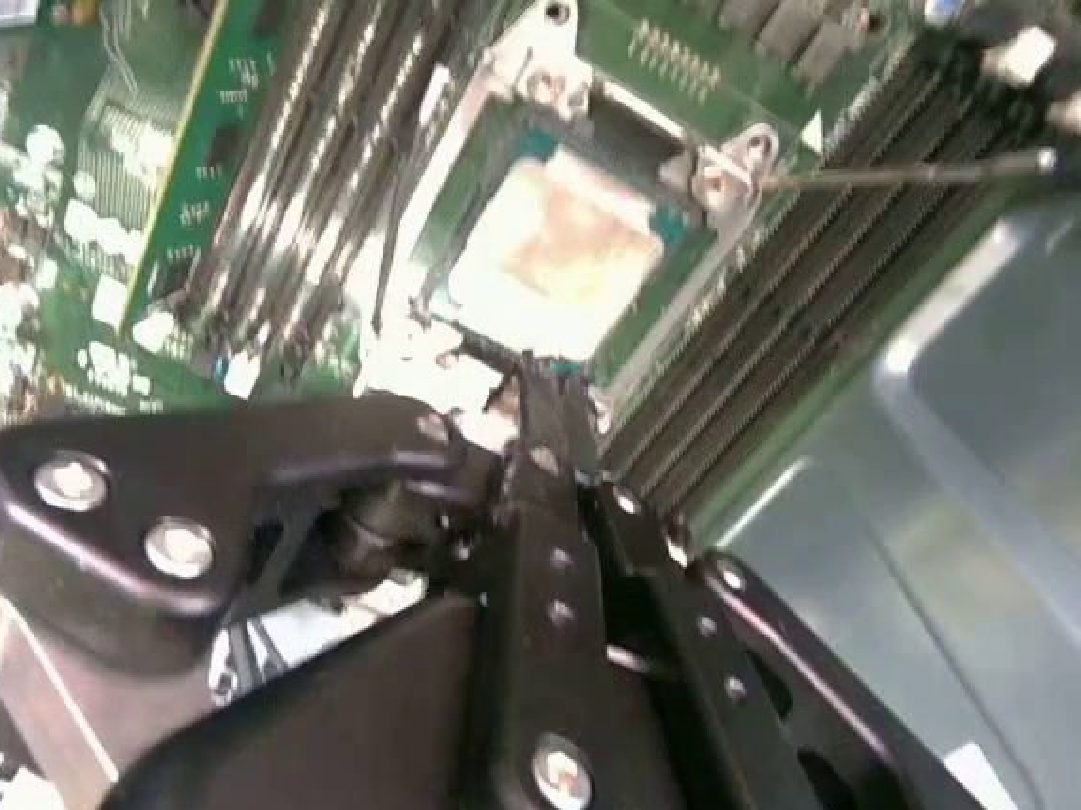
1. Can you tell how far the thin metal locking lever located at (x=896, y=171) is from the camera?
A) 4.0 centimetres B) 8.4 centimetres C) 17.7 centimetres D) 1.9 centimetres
C) 17.7 centimetres
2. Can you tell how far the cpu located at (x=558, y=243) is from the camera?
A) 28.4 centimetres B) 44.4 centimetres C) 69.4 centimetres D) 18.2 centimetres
D) 18.2 centimetres
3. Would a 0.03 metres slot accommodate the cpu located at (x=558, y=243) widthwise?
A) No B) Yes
A) No
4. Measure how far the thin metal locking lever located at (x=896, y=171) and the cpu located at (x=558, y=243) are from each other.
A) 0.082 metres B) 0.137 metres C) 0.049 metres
A) 0.082 metres
